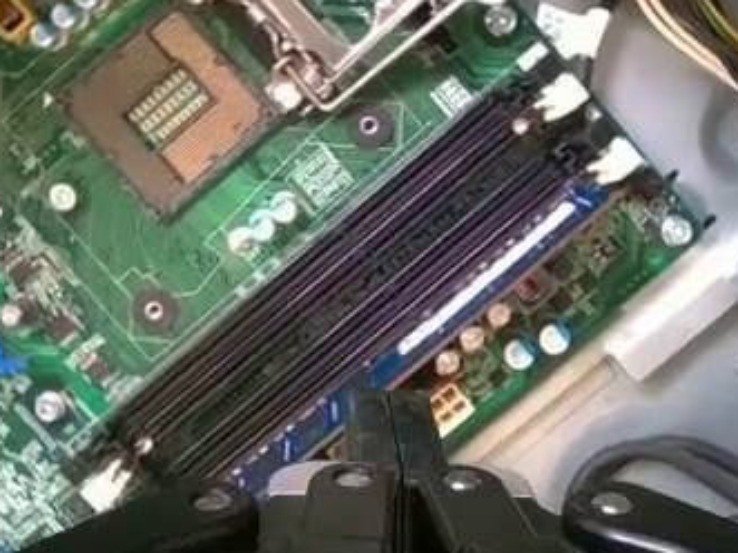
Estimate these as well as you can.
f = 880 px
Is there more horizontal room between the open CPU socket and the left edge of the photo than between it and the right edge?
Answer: No.
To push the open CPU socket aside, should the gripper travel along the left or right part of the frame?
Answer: Left.
